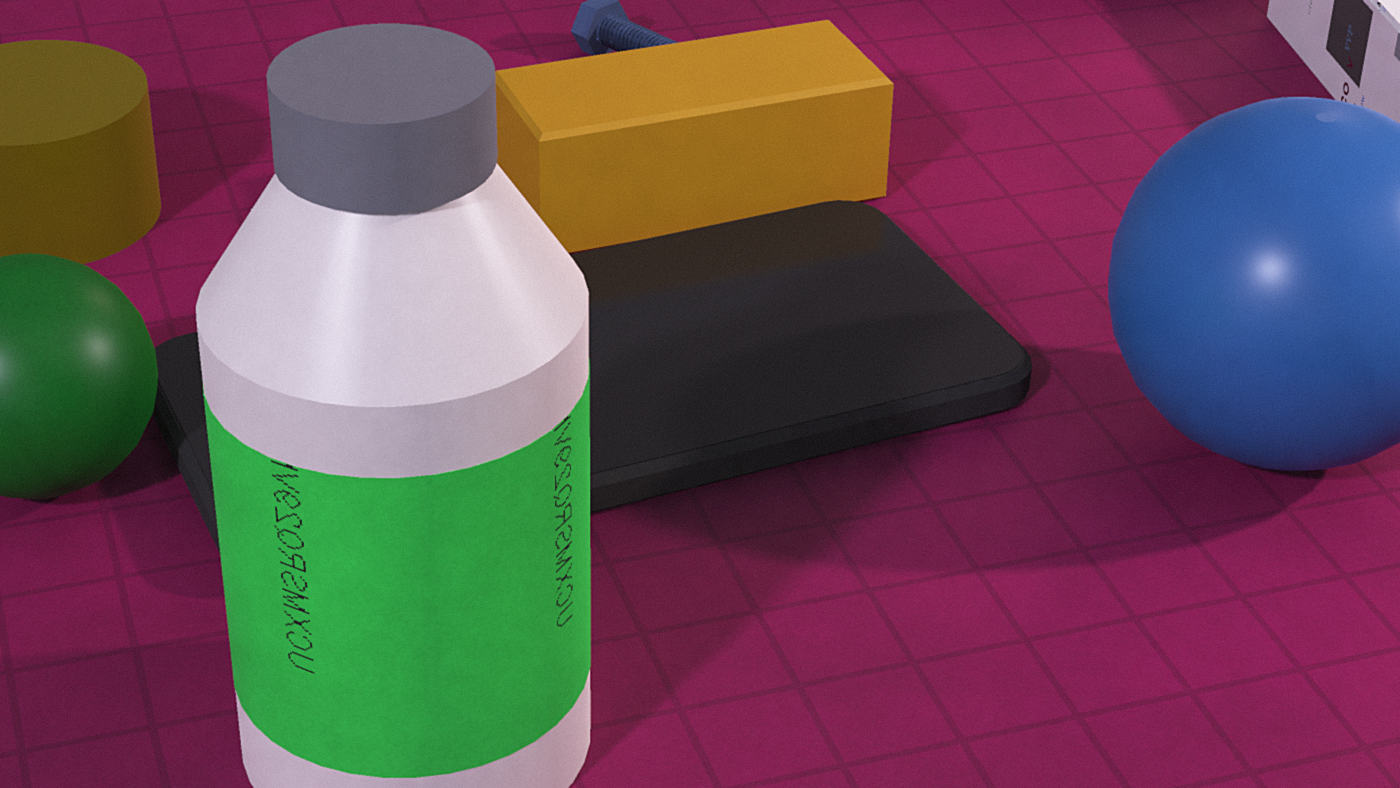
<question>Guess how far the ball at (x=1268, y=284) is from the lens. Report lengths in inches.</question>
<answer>16.5 inches</answer>
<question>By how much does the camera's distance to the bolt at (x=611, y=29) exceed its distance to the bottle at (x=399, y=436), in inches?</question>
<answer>10.3 inches</answer>
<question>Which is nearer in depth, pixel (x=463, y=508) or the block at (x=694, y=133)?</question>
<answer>pixel (x=463, y=508)</answer>
